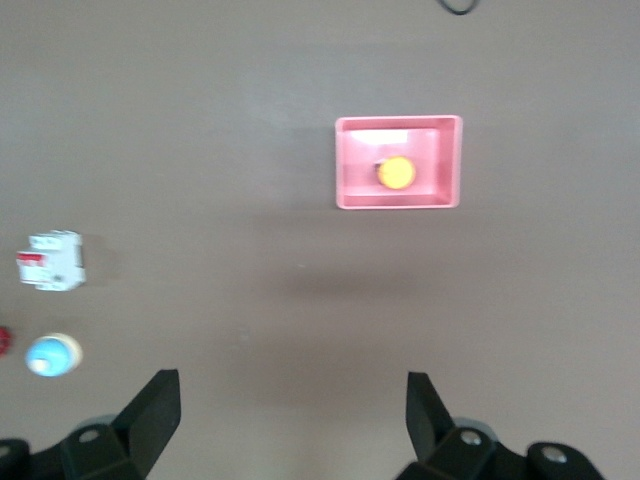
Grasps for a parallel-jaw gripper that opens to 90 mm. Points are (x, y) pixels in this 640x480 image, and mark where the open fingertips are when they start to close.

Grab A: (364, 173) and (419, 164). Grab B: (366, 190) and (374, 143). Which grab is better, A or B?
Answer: A

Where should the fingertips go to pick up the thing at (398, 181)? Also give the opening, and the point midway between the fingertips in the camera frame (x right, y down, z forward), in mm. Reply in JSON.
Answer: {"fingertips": [[387, 194], [398, 148]], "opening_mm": 57, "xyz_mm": [86, -85, 476]}

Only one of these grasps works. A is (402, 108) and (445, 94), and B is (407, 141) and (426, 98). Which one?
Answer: B

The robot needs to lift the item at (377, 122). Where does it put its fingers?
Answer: [[394, 110], [394, 132]]

